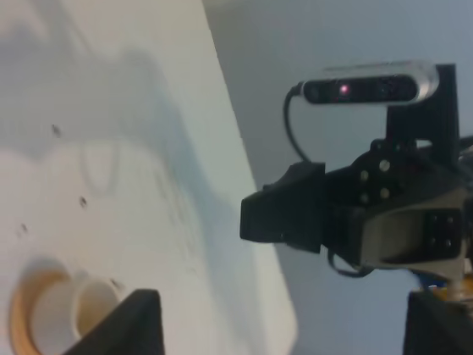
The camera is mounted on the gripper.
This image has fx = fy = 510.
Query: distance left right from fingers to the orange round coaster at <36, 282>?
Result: Left 174 mm
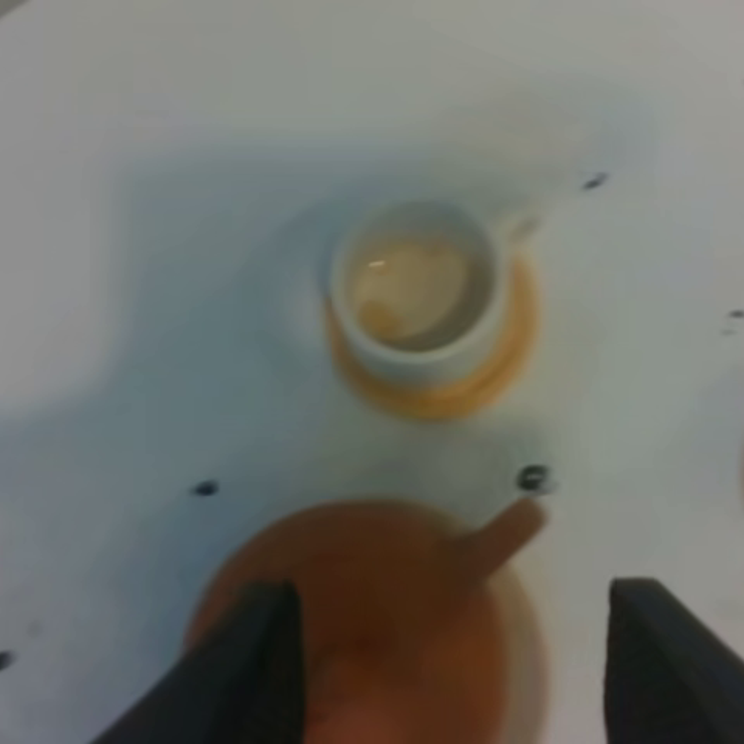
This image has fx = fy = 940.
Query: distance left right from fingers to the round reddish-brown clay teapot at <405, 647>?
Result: Left 11 mm
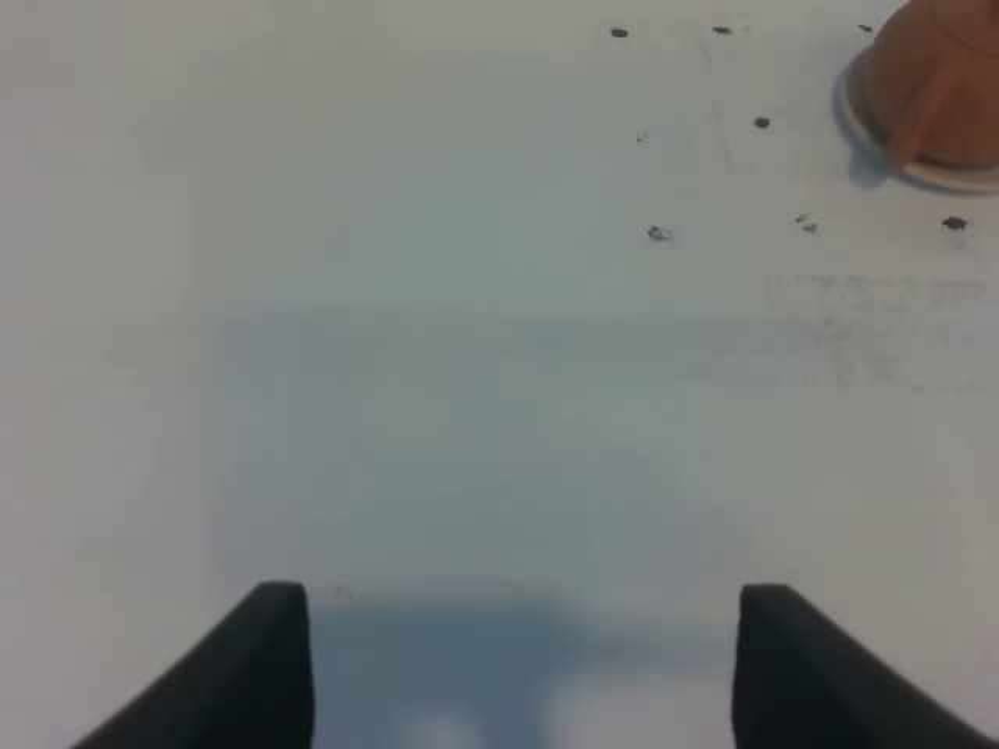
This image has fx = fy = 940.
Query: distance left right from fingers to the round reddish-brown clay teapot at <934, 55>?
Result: Right 182 mm
